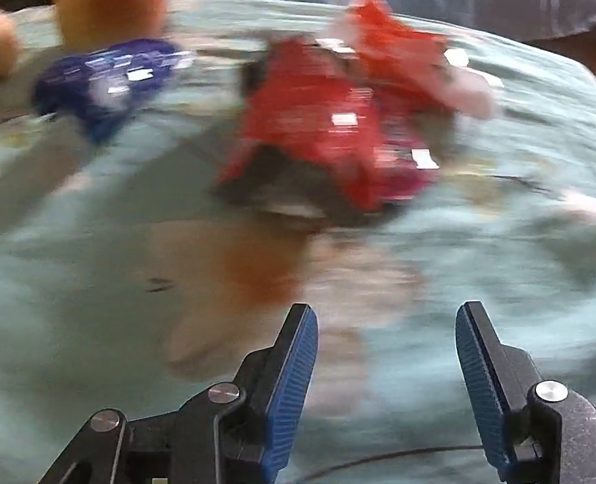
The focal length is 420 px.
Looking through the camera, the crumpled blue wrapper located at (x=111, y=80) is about 182 millimetres away.
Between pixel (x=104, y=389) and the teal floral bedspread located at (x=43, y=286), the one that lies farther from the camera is the teal floral bedspread located at (x=43, y=286).
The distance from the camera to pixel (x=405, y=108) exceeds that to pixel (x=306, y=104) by 80 millimetres.
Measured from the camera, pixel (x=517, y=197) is 207 millimetres away.
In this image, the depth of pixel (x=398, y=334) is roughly 159 millimetres.
